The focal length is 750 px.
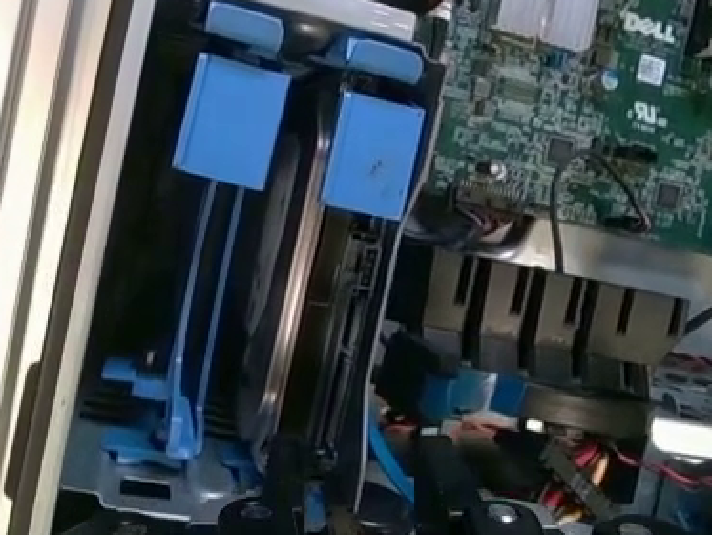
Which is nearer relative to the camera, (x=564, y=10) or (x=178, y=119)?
(x=178, y=119)

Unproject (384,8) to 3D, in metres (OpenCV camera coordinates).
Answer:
(0.006, -0.059, 0.169)

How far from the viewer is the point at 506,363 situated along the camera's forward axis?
25.6 centimetres

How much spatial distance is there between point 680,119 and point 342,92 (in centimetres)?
23.8

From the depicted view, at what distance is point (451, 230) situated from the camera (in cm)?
32.2

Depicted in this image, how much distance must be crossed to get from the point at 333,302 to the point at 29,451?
0.07 m

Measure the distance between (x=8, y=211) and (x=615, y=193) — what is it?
266mm

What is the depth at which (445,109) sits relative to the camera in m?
0.32

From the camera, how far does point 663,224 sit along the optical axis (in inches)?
14.01

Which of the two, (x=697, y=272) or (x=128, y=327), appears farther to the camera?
(x=697, y=272)

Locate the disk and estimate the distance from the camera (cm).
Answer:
[308,304], 18.0 cm

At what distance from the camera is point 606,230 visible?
351mm

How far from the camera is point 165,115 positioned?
0.17m

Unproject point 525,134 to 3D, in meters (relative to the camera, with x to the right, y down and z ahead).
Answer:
(0.074, -0.059, 0.332)

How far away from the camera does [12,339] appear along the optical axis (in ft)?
1.02

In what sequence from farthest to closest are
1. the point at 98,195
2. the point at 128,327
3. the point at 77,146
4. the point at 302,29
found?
the point at 77,146
the point at 128,327
the point at 302,29
the point at 98,195

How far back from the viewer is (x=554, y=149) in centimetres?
33.6

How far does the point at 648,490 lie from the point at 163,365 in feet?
0.58
